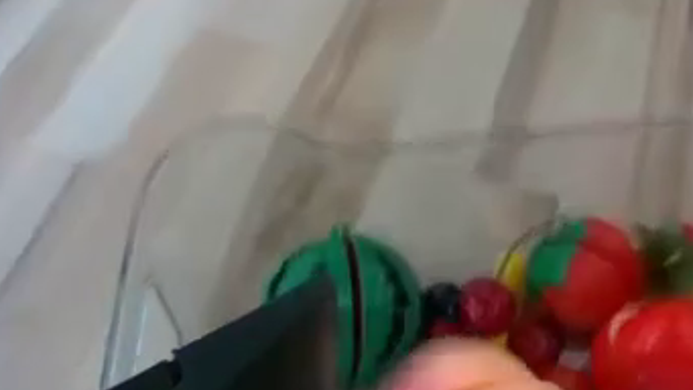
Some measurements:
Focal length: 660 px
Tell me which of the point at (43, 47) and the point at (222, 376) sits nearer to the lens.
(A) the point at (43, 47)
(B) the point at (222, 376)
(B)
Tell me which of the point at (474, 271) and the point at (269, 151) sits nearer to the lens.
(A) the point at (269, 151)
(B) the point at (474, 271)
(B)
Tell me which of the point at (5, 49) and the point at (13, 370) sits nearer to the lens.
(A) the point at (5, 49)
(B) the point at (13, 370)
(B)
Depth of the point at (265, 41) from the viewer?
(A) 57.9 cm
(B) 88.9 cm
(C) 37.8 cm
(C)
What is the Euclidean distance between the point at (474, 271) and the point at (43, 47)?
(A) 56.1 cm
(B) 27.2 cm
(B)
